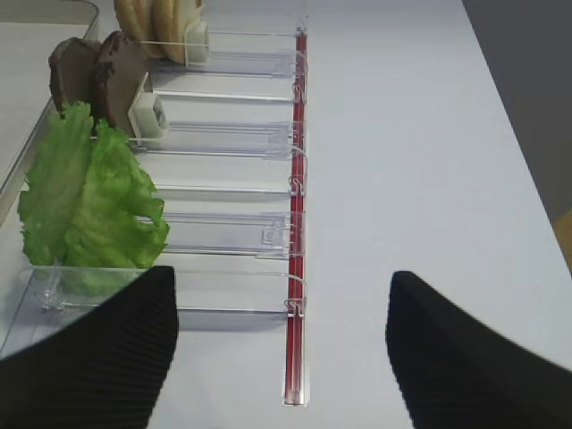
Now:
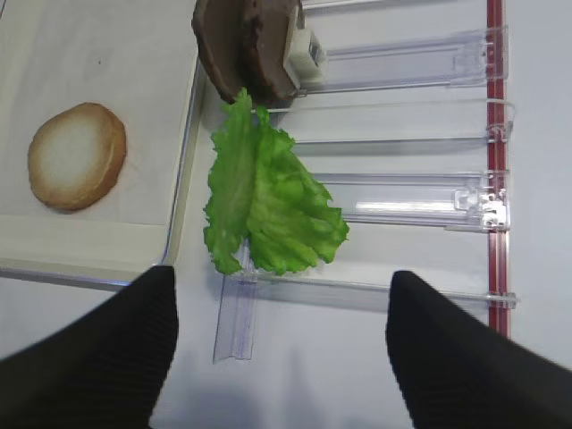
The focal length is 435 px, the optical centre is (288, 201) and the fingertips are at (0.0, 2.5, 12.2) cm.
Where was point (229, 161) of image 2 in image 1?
[57, 161]
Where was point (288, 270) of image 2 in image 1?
[100, 293]
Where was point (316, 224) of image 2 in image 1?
[138, 222]
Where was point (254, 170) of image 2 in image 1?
[83, 180]
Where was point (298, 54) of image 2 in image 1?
[143, 108]
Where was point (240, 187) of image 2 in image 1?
[66, 193]
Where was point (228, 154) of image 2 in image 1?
[57, 153]
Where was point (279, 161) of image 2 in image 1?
[111, 155]
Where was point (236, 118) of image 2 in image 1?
[75, 122]
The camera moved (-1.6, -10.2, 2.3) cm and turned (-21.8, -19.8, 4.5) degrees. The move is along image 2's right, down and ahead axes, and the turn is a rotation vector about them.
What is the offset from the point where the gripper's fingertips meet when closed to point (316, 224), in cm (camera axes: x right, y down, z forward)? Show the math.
In image 1: (138, 222)
Lens distortion: small
Without the rotation = (138, 222) rotated by (21.8, 19.8, -4.5) degrees = (287, 59)
Parallax in y = 59 - 224 = -165 px
Pixels from centre = 59 - 201 = -142 px
Depth = (focal length * move down - pixels from centre * move ahead) / parallax = (435 * (-10.2) - (-142) * 2.3) / (-165) = (-4437 - (-326.6)) / (-165) = -4110.4 / (-165) = 24.9 cm
Right of the camera = (x - centre x) * depth / focal length = (316 - 288) * 24.9 / 435 = 1.6 cm
Down from the camera = (y - centre y) * depth / focal length = (224 - 201) * 24.9 / 435 = 1.3 cm
Offset = (right, down, depth) - fingertips = (1.6, 1.3, 24.9) - (0.0, 2.5, 12.2) = (1.6, -1.2, 12.7) cm
Between the fingers? no
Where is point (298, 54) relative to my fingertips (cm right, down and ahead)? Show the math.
In image 1: (143, 108)
Lens distortion: small
Without the rotation = (143, 108) rotated by (21.8, 19.8, -4.5) degrees = (275, -72)
Parallax in y = -72 - 54 = -126 px
Pixels from centre = -72 - 201 = -273 px
Depth = (focal length * move down - pixels from centre * move ahead) / parallax = (435 * (-10.2) - (-273) * 2.3) / (-126) = (-4437 - (-627.9)) / (-126) = -3809.1 / (-126) = 30.2 cm
Right of the camera = (x - centre x) * depth / focal length = (298 - 288) * 30.2 / 435 = 0.7 cm
Down from the camera = (y - centre y) * depth / focal length = (54 - 201) * 30.2 / 435 = -10.2 cm
Offset = (right, down, depth) - fingertips = (0.7, -10.2, 30.2) - (0.0, 2.5, 12.2) = (0.7, -12.7, 18.0) cm
Between the fingers? no
